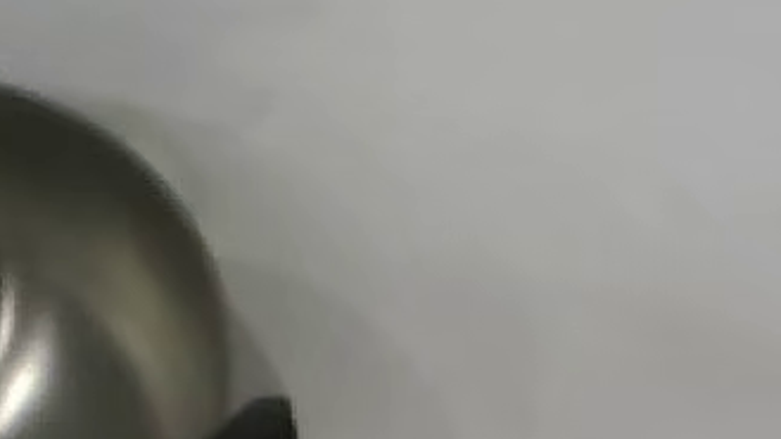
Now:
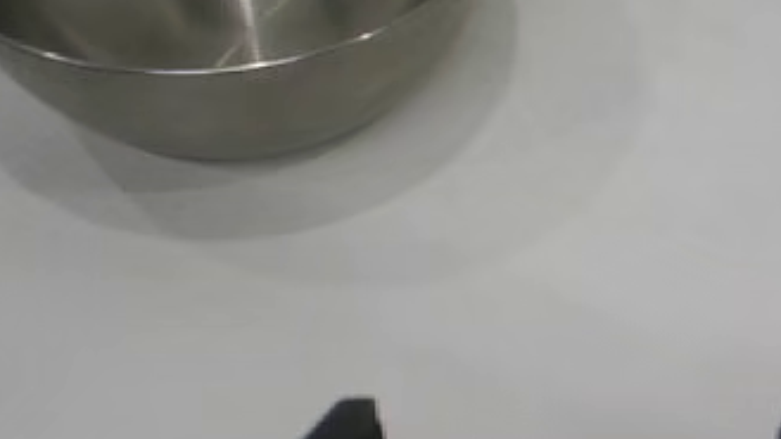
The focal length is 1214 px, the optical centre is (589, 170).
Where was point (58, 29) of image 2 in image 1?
out of view
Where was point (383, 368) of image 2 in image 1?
out of view
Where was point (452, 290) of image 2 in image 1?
out of view
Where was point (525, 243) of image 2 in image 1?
out of view
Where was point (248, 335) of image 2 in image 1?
out of view
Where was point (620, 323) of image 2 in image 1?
out of view
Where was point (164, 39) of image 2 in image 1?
out of view
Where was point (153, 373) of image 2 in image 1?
out of view
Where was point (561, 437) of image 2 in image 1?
out of view
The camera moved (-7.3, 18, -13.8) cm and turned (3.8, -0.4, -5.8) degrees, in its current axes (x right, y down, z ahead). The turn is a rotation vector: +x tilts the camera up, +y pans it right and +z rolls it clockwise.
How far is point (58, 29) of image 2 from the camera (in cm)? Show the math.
In image 1: out of view, so can't triangulate
Estimated depth ≈ 48.0 cm
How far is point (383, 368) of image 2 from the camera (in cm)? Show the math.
In image 1: out of view, so can't triangulate
Estimated depth ≈ 41.2 cm
